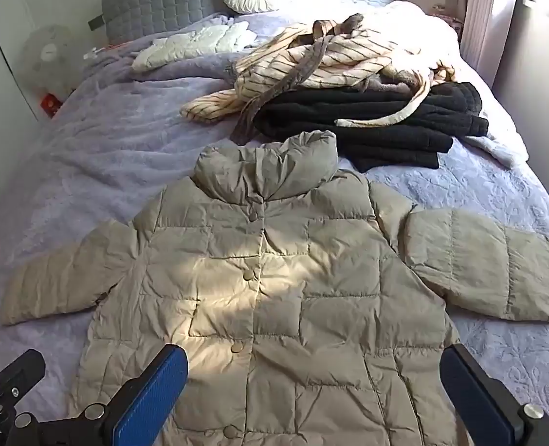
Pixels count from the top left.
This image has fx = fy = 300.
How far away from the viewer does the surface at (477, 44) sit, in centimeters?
Roughly 99.0 cm
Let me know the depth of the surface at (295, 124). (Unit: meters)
Roughly 0.551 m
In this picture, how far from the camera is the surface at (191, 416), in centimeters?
Roughly 26.3 cm
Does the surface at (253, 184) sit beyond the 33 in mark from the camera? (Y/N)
N
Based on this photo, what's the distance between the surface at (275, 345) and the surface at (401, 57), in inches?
Roughly 22.8 in
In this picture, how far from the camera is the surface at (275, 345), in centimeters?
Roughly 31.3 cm
